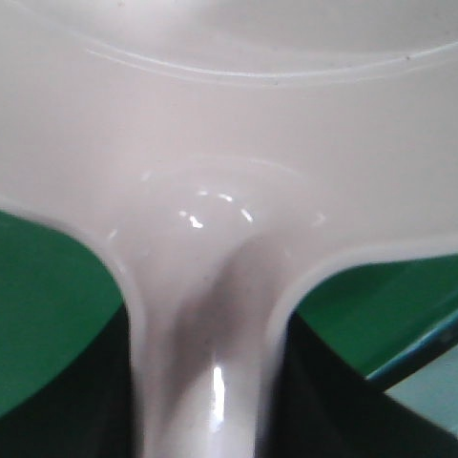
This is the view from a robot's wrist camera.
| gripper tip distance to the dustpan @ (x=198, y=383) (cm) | 2.1 |
